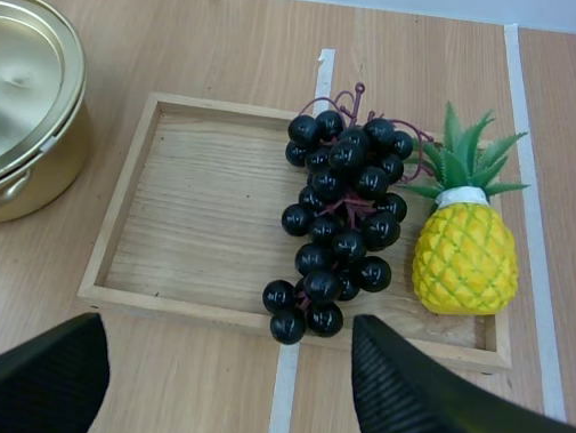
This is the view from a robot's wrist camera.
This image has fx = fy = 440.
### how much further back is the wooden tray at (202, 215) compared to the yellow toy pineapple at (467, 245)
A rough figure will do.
About 6 cm.

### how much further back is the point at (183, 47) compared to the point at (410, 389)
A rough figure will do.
About 30 cm.

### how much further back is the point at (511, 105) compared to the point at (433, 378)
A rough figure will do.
About 29 cm.

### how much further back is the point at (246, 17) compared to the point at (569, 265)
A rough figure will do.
About 9 cm.

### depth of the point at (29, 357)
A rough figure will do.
About 8 cm.

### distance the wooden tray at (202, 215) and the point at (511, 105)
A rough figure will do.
About 27 cm.

